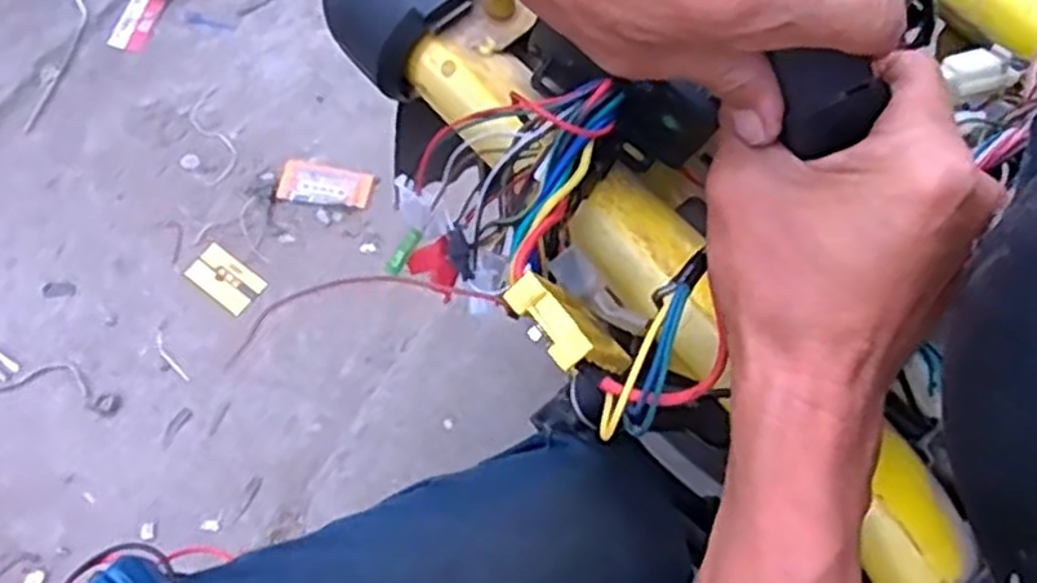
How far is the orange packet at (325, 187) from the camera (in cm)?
108.3
